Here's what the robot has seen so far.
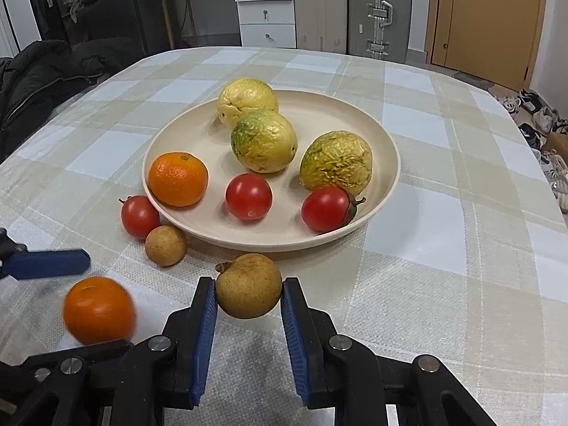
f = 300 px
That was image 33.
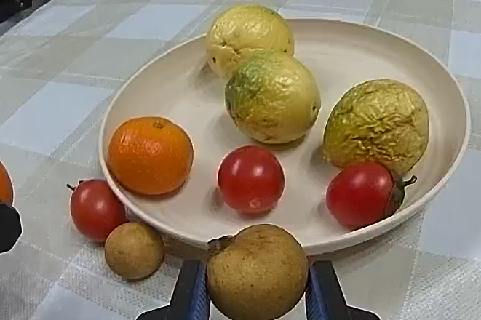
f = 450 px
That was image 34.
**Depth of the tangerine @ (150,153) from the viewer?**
20.2 centimeters

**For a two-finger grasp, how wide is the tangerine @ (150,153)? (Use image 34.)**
4.4 centimeters

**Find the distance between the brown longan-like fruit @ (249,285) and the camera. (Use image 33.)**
10.9 centimeters

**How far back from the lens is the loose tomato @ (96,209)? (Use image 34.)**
19.4 centimeters

